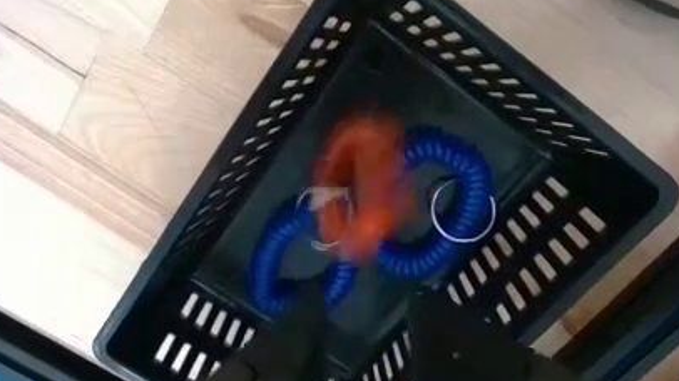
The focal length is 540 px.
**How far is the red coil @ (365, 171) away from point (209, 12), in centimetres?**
7.8 cm

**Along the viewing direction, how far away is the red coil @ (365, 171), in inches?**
7.9 in

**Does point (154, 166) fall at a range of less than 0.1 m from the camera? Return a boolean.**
False

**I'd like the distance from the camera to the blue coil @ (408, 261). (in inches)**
8.3 in

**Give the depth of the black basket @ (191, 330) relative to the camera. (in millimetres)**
204 mm

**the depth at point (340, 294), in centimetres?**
21.8 cm

